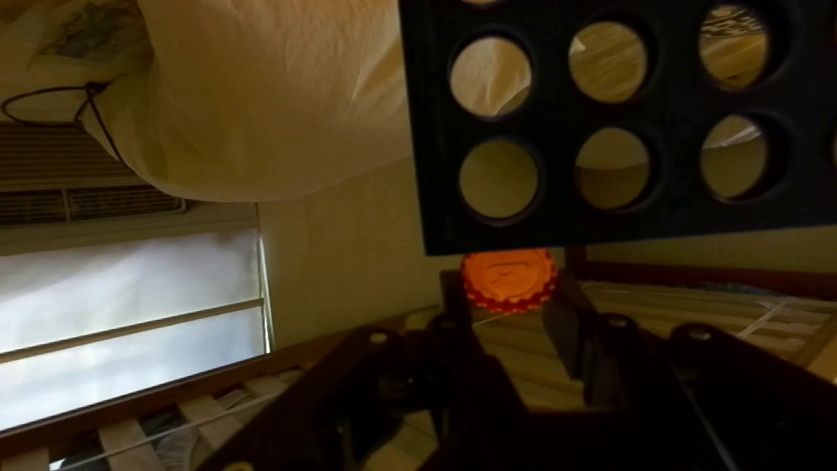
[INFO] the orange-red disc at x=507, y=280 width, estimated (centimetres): 2
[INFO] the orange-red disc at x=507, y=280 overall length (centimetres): 3
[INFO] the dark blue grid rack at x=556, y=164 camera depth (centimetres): 14
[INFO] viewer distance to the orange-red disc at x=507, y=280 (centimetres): 15
